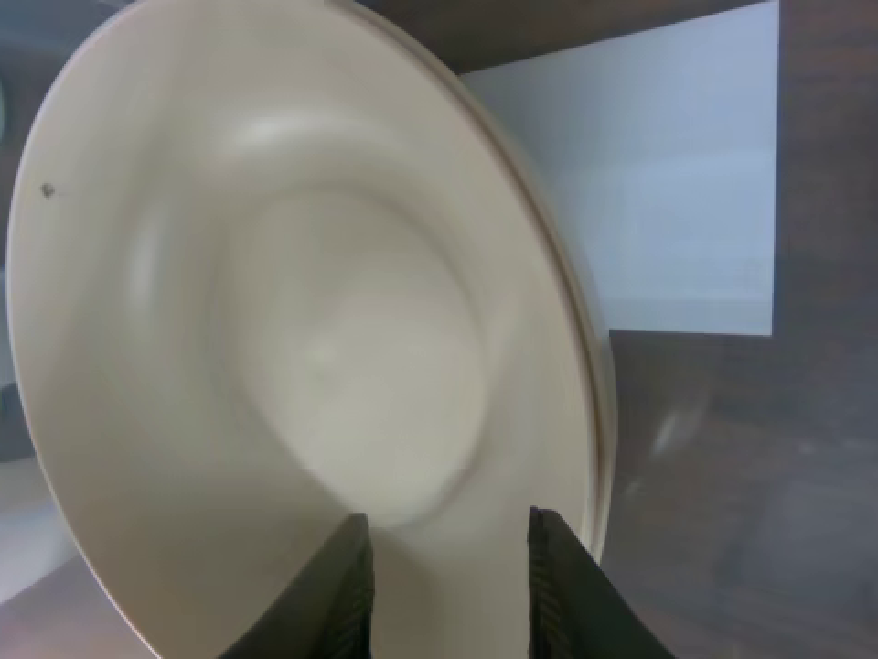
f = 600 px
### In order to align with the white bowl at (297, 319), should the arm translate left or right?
Left, as far as I can tell.

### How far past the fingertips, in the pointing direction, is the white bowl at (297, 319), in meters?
Approx. 0.123 m.

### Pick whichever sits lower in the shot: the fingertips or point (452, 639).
In the shot, point (452, 639) appears lower than the fingertips.

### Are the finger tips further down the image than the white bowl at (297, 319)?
Yes.

